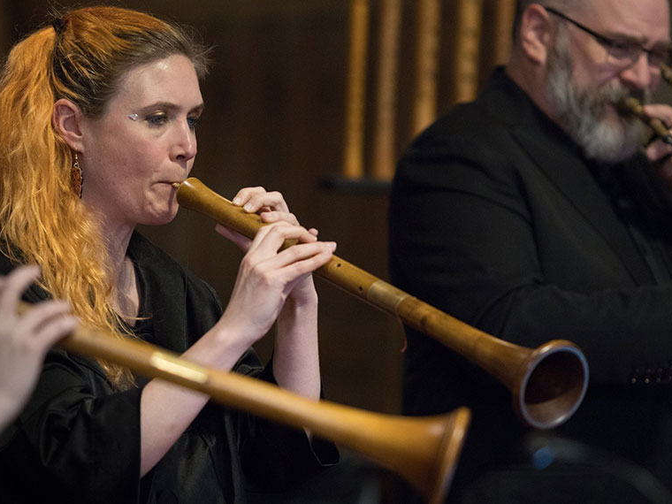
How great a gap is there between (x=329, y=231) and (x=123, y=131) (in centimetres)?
526

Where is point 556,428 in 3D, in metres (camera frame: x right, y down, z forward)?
(0.54, 0.43, 4.81)

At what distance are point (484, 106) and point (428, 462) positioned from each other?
2.85 meters

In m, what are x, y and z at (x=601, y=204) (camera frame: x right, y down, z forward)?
(0.71, -0.13, 5.26)

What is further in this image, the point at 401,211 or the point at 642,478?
the point at 401,211

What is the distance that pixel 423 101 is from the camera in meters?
7.68

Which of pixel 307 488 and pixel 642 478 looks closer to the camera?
pixel 642 478

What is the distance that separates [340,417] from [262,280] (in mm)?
781

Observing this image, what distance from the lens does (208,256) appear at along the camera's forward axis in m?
8.81

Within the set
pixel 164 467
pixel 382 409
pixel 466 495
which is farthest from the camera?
pixel 382 409

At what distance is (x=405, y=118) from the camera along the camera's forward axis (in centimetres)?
892

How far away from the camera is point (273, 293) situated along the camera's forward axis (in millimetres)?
3457

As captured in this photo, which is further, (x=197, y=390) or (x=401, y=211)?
(x=401, y=211)

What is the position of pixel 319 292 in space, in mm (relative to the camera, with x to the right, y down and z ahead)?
(-73, 180, 8836)

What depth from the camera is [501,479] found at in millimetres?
4163

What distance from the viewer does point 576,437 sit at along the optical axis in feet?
15.6

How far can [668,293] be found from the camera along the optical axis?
468 cm

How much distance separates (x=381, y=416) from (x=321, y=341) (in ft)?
20.8

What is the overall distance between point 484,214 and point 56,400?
1763 mm

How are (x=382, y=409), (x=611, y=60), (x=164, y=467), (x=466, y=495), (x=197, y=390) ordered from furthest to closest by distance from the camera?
(x=382, y=409)
(x=611, y=60)
(x=466, y=495)
(x=164, y=467)
(x=197, y=390)

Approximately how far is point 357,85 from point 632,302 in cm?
301

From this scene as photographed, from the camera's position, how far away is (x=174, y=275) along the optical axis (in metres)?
4.26

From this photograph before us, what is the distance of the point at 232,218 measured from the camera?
3893 mm
